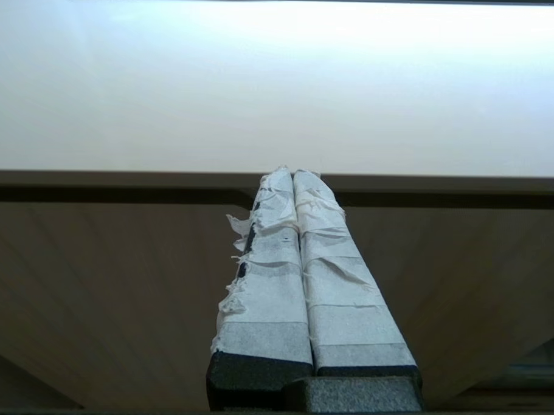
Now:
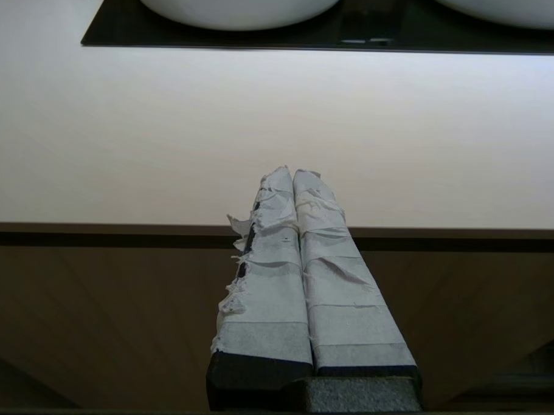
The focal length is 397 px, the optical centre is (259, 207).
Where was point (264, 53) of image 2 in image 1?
[264, 2]
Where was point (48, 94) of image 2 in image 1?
[31, 41]
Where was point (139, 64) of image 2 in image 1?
[130, 14]
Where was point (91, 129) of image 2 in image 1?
[73, 73]
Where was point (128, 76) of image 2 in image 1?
[117, 25]
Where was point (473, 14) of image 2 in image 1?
out of view
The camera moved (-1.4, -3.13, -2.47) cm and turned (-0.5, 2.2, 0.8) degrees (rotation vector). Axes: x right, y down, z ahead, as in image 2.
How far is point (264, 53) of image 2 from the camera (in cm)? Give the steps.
Same point in image 1: (264, 2)
Lens distortion: small
Corrected for the turn = (264, 2) rotated by (0.5, -2.2, -0.8) degrees = (246, -2)
Shift in y = -2 - 53 = -55 px
Pixels from centre = -2 - 207 = -209 px
Depth = (focal length · move down - pixels from centre · move ahead) / shift = (397 · (-3.13) - (-209) · (-2.47)) / (-55) = (-1242.61 - 516.23) / (-55) = -1758.84 / (-55) = 32.0 cm
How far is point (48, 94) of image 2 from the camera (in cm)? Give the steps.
Same point in image 1: (31, 41)
Lens distortion: small
Corrected for the turn = (31, 41) rotated by (0.5, -2.2, -0.8) degrees = (7, 36)
Shift in y = 36 - 94 = -58 px
Pixels from centre = 36 - 207 = -171 px
Depth = (focal length · move down - pixels from centre · move ahead) / shift = (397 · (-3.13) - (-171) · (-2.47)) / (-58) = (-1242.61 - 422.37) / (-58) = -1664.98 / (-58) = 28.7 cm
